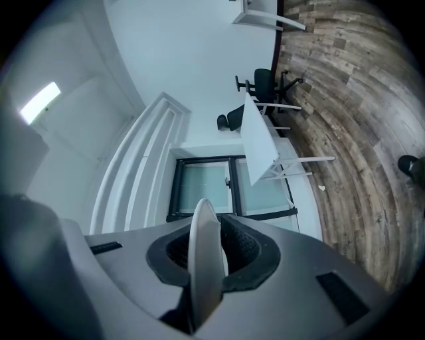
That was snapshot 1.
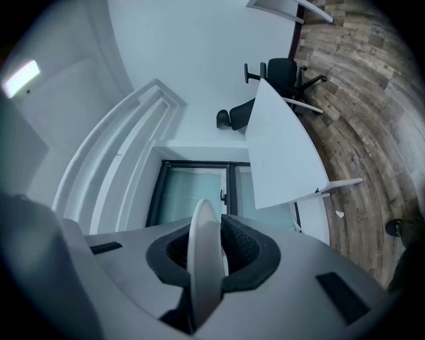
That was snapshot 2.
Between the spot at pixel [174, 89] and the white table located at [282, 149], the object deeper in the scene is the spot at pixel [174, 89].
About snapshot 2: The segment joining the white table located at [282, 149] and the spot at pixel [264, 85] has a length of 50.0 cm.
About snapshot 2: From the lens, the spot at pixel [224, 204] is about 106.5 cm away.
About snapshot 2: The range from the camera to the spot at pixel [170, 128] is 125.3 cm.
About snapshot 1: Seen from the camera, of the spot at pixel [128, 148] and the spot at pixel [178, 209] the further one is the spot at pixel [178, 209].
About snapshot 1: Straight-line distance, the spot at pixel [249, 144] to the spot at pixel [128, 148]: 129.0 cm.
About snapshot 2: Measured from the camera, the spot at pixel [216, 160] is 122.4 cm away.
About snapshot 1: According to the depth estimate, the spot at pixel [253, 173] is 97.0 cm from the camera.
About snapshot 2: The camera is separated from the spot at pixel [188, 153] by 112.8 cm.
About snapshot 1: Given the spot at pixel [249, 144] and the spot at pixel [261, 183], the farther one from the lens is the spot at pixel [261, 183].
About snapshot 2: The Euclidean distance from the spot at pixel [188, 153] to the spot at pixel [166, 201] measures 61.4 cm.
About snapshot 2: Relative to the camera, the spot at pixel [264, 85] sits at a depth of 53.7 cm.
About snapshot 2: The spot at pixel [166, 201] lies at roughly 108.0 cm from the camera.
